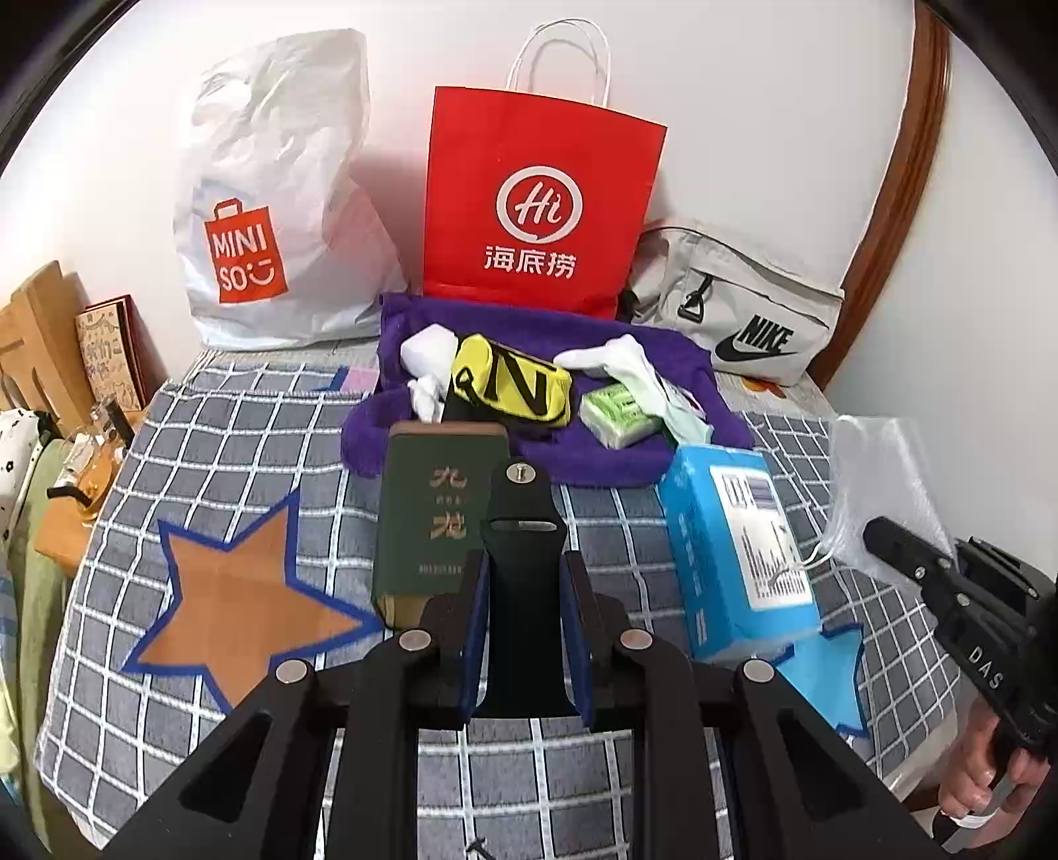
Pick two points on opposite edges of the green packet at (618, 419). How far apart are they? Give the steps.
Actual size ≈ 6.1 cm
Edges: (591, 391), (639, 440)
Size in the image = sqrt((639 - 591)^2 + (440 - 391)^2) = 69 px
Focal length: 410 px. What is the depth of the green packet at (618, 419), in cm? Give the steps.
Distance from the camera = focal length * actual size / size in the image = 410 * 6.1 / 69 = 36.2 cm
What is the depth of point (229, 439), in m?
0.288
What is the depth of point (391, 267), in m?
0.382
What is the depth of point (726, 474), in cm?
27.6
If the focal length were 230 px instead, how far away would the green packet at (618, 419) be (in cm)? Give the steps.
Distance from the camera = focal length * actual size / size in the image = 230 * 6.1 / 69 = 20.3 cm
